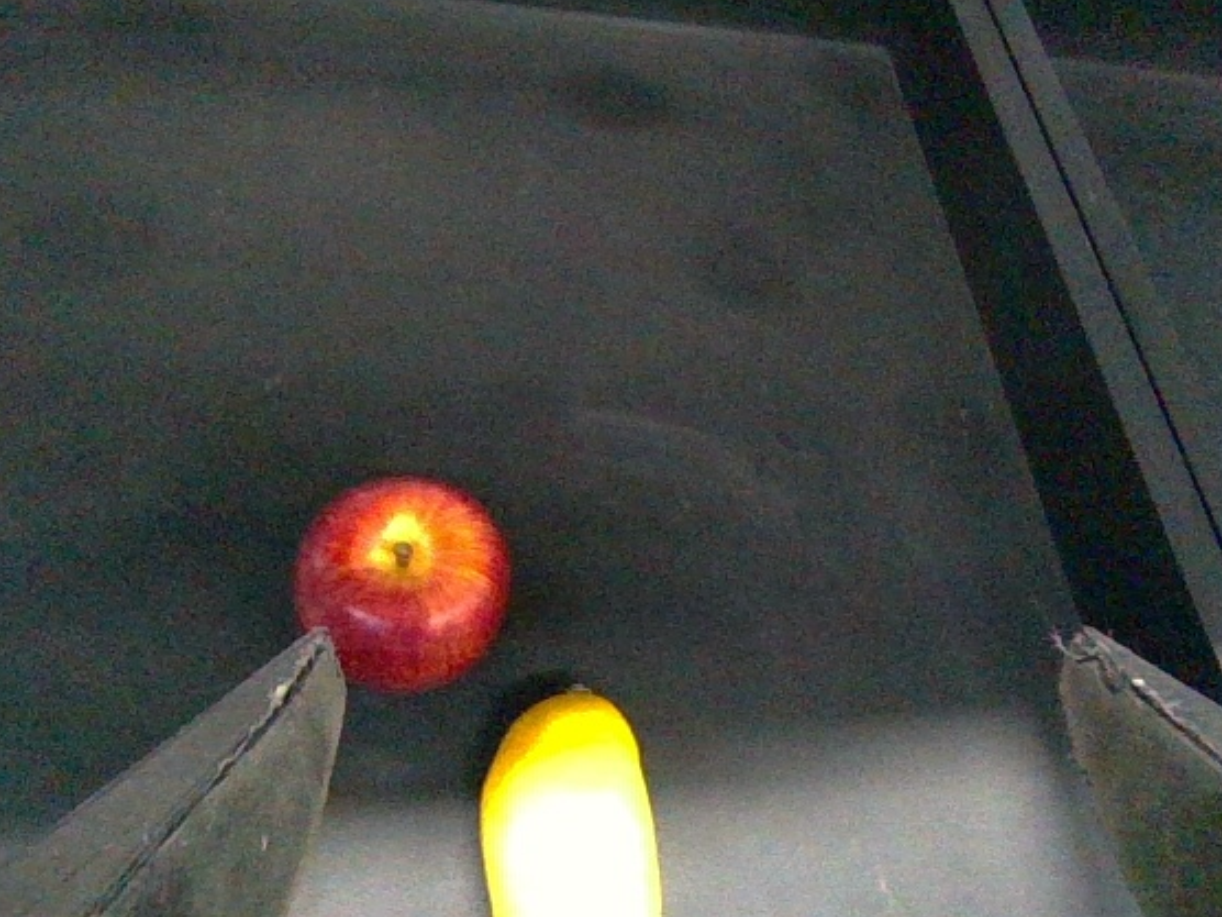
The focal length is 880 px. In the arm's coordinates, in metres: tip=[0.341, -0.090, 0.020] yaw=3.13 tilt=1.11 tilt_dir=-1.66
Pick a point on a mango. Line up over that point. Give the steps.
Mango: at (572, 843)
Spot straight below the gripper: (533, 887)
Error right in the picture ≈ 0.012 m
Error up in the picture ≈ 0.013 m
Picture right, in the arm's axes = (cos(yaw), sin(yaw)) = (cos(3.13), sin(3.13)) = (-1.000, 0.012)
Picture up, in the arm's axes = (-sin(yaw), cos(yaw)) = (-0.012, -1.000)
Move = error right * picture right + error up * picture up = 0.012 * (-1.000, 0.012) + 0.013 * (-0.012, -1.000) = (-0.012, -0.013) m
Goal = tip + move = (0.341, -0.090) + (-0.012, -0.013) = (0.329, -0.103) m
Length of the move = sqrt((-0.012)^2 + (-0.013)^2) = 0.018 m
Lined up to begin with (within 0.02 m)? 0.018 < 0.02, so yes
